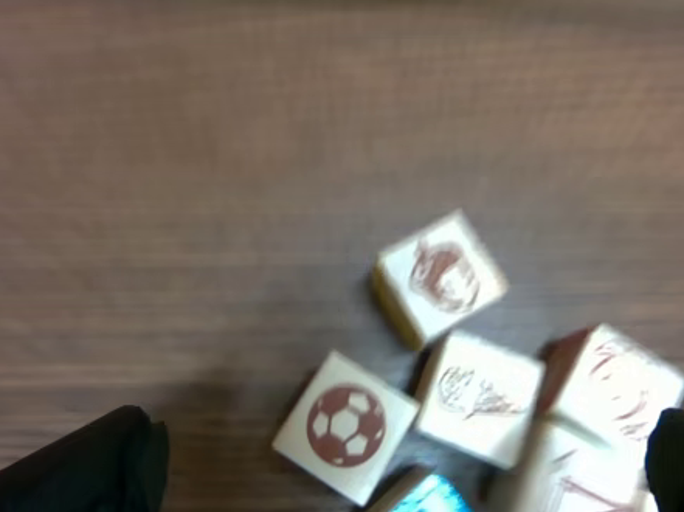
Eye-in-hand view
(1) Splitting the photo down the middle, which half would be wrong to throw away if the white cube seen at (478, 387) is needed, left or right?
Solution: right
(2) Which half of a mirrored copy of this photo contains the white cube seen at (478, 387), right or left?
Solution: left
